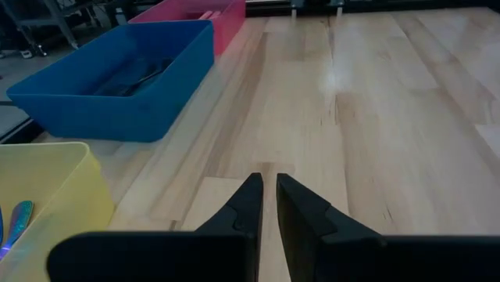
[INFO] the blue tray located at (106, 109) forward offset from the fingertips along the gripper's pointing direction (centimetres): 17
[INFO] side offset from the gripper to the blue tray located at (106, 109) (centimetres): 17 to the left
